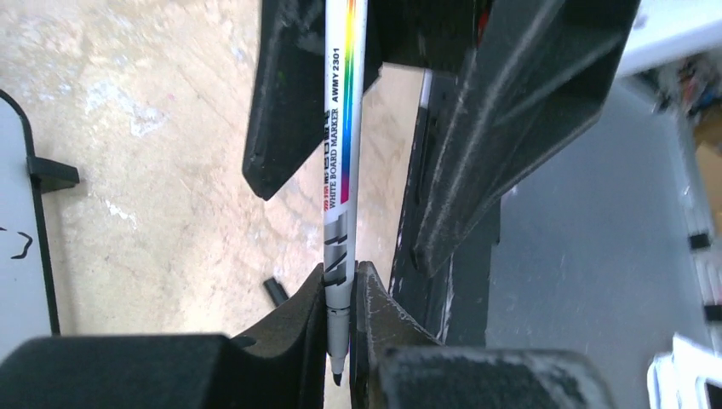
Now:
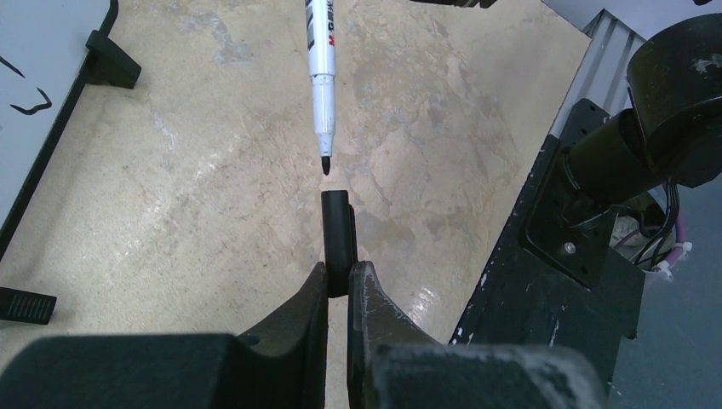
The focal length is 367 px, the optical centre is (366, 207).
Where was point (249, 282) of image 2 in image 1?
[243, 306]
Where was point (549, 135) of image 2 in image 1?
[420, 105]
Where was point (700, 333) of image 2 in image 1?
[536, 223]
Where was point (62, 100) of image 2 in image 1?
[36, 230]
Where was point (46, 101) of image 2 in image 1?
[28, 239]
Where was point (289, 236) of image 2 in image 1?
[257, 262]
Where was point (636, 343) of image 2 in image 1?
[501, 244]
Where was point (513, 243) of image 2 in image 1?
[413, 206]
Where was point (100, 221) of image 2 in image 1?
[111, 309]
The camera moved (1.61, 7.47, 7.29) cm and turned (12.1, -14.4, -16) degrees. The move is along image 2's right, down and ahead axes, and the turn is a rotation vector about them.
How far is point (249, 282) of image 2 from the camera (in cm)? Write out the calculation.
In image 1: (243, 306)
Lens distortion: small
With the camera's turn undone = (243, 306) rotated by (-12.1, 14.4, 16) degrees = (300, 359)
Shift in y = 359 - 282 = 77 px
Pixels from centre = 359 - 207 = 152 px
Depth = (focal length * move down - pixels from centre * move ahead) / shift = (367 * 7.47 - 152 * 7.29) / 77 = (2741.49 - 1108.08) / 77 = 1633.41 / 77 = 21.2 cm
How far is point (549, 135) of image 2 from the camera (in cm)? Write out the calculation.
In image 1: (420, 105)
Lens distortion: small
With the camera's turn undone = (420, 105) rotated by (-12.1, 14.4, 16) degrees = (533, 212)
Shift in y = 212 - 135 = 77 px
Pixels from centre = 212 - 207 = 5 px
Depth = (focal length * move down - pixels from centre * move ahead) / shift = (367 * 7.47 - 5 * 7.29) / 77 = (2741.49 - 36.45) / 77 = 2705.04 / 77 = 35.1 cm
